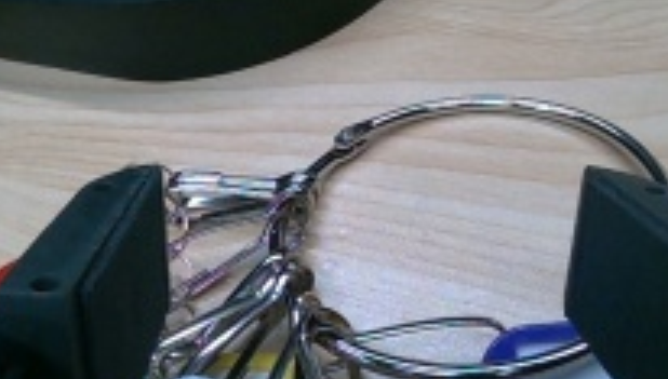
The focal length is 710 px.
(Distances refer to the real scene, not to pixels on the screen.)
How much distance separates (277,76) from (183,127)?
3.3cm

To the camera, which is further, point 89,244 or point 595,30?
point 595,30

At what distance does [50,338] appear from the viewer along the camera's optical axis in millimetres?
67

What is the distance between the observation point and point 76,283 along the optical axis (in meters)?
0.069

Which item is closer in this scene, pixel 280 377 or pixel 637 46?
pixel 280 377

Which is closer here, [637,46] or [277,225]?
[277,225]

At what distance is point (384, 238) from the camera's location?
6.50 inches

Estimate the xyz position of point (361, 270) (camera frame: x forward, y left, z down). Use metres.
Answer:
(0.160, -0.006, 0.018)

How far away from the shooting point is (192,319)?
0.475 ft

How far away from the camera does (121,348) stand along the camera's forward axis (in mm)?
78

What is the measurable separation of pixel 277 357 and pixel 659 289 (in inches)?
3.19

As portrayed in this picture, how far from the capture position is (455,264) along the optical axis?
0.157 metres

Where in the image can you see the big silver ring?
[501,108]

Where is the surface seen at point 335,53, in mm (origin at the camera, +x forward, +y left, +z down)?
(217, 0, -42)

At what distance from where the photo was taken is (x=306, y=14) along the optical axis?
0.703ft

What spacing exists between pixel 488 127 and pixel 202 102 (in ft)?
0.283

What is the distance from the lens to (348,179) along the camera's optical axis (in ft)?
0.591
